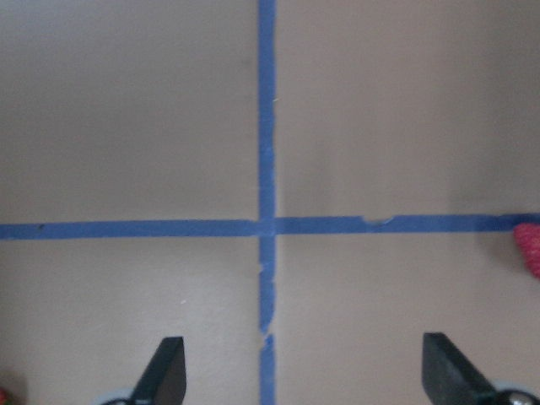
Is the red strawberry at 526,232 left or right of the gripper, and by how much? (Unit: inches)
right: 4.7
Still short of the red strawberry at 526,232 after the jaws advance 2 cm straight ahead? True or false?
True
